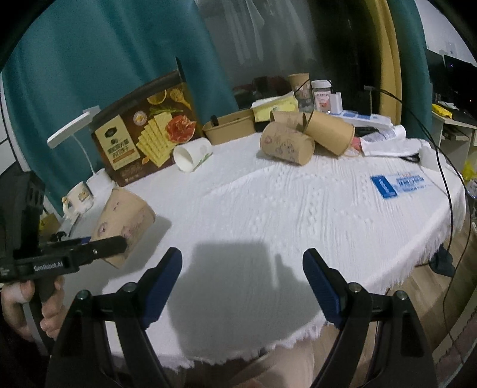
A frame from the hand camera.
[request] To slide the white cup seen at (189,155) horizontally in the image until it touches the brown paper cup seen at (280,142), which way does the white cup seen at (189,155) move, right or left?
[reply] Right.
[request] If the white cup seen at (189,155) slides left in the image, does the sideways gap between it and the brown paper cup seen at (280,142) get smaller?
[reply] No.
